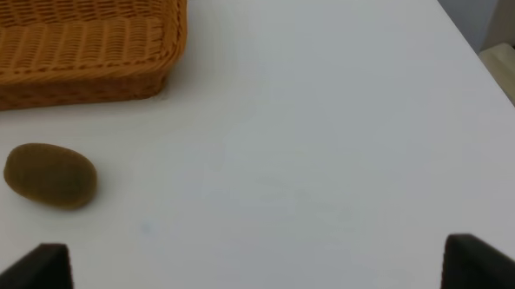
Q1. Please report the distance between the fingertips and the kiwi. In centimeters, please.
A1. 34.7 centimetres

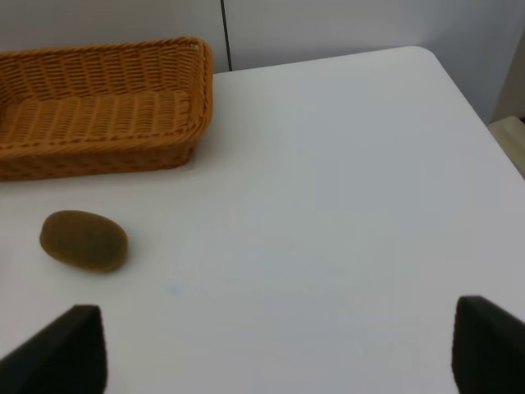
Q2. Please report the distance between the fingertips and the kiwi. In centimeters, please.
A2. 34.9 centimetres

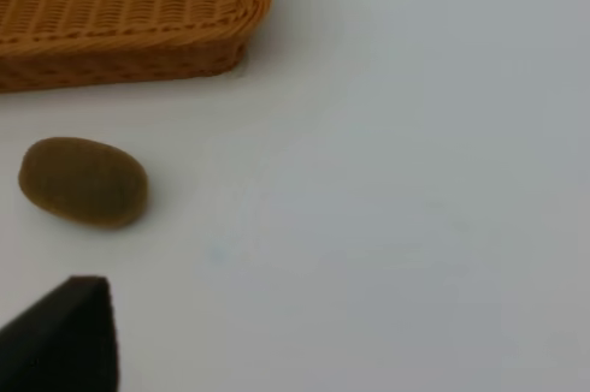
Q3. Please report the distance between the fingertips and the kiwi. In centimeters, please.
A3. 34.7 centimetres

